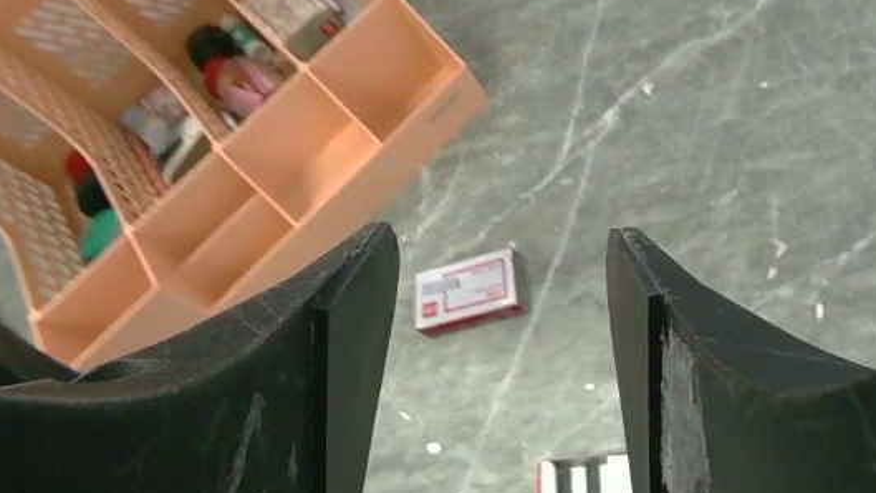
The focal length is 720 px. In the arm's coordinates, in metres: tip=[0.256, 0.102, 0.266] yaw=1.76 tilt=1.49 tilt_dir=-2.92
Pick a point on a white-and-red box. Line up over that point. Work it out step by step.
White-and-red box: pixel (469, 290)
Going straight down, the gripper lands at: (708, 485)
Error right in the picture ≈ -0.129 m
Error up in the picture ≈ 0.119 m
Picture right, in the arm's axes = (cos(yaw), sin(yaw)) = (cos(1.76), sin(1.76)) = (-0.188, 0.982)
Picture up, in the arm's axes = (-sin(yaw), cos(yaw)) = (-0.982, -0.188)
Move = error right × picture right + error up × picture up = -0.129 × (-0.188, 0.982) + 0.119 × (-0.982, -0.188) = (-0.093, -0.149) m
New position = tip + move = (0.256, 0.102) + (-0.093, -0.149) = (0.163, -0.047) m
Length of the move = √((-0.093)² + (-0.149)²) = 0.176 m
Lined up before the move (within 0.02 m)? 0.176 ≥ 0.02, so no
